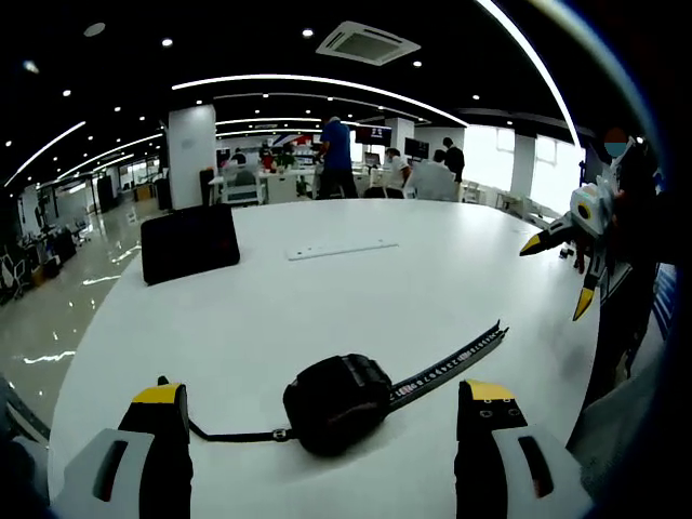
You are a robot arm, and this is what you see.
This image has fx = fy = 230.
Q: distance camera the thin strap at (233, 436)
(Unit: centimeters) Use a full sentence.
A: The thin strap at (233, 436) lies at roughly 16.2 cm from the camera.
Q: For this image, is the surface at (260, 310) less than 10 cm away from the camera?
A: no
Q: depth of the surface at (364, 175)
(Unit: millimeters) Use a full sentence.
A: From where the picture was taken, the surface at (364, 175) is about 3293 mm away.
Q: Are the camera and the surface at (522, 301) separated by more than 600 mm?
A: no
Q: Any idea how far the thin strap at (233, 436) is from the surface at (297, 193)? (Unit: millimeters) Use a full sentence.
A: The surface at (297, 193) lies at a distance from the thin strap at (233, 436) of about 3276 mm.
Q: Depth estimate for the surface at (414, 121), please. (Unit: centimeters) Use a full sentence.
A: The distance between the lens and the surface at (414, 121) is 561.5 cm.
